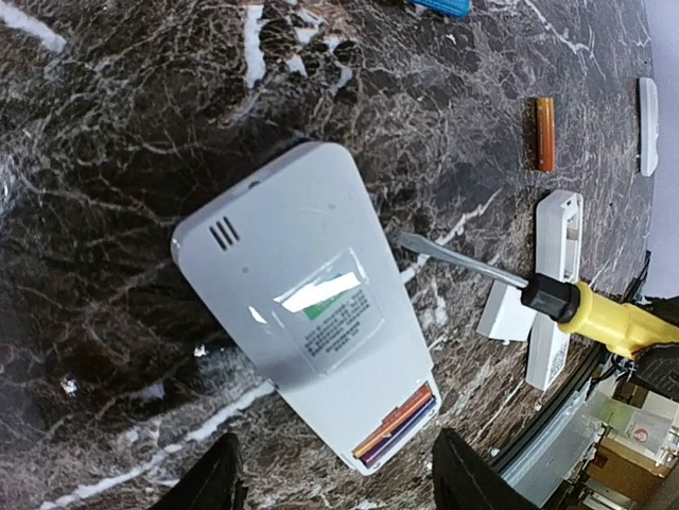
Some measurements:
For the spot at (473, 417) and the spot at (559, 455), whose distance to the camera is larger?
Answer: The spot at (559, 455)
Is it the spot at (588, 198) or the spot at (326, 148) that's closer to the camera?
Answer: The spot at (326, 148)
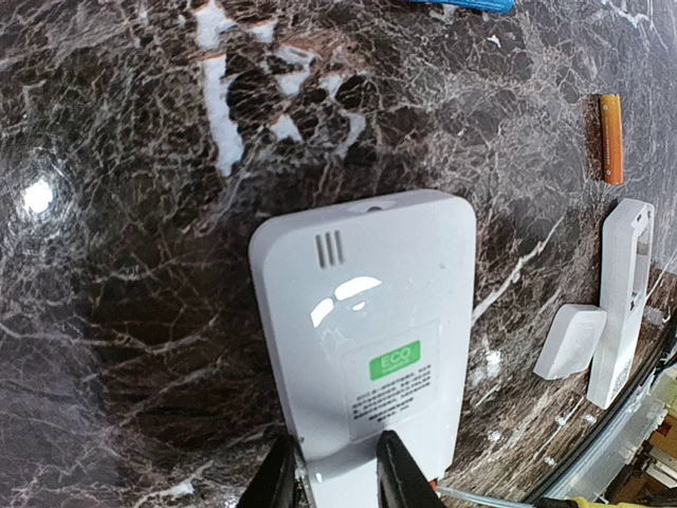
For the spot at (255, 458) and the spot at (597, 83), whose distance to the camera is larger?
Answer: The spot at (597, 83)
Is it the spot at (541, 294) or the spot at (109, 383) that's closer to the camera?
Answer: The spot at (109, 383)
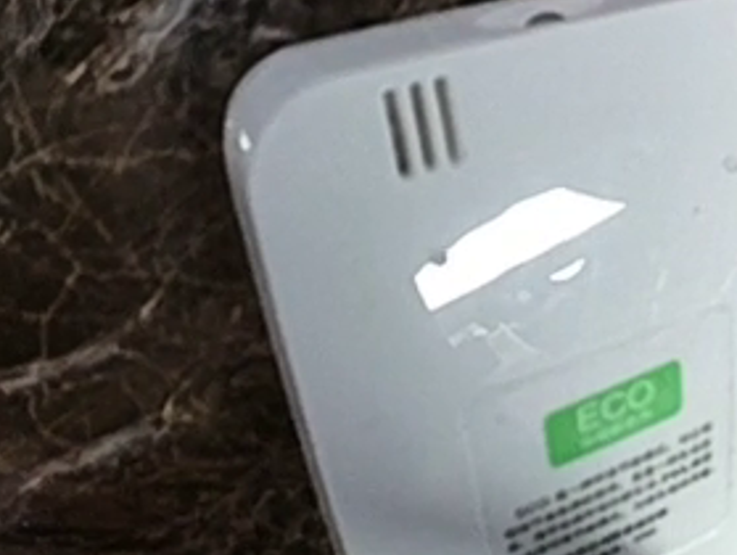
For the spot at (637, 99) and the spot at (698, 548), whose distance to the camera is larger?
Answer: The spot at (698, 548)
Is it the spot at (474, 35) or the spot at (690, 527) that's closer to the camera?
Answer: The spot at (474, 35)
